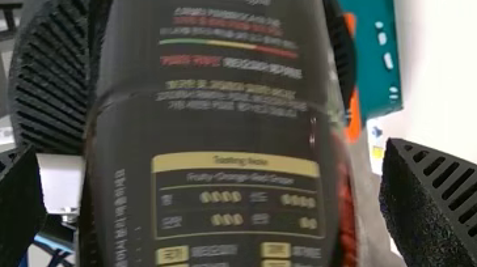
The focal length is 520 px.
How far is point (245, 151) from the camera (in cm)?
8.9
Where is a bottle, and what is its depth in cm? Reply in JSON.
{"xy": [218, 138], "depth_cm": 8.9}
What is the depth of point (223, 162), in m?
0.087
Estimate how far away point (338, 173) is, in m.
0.099
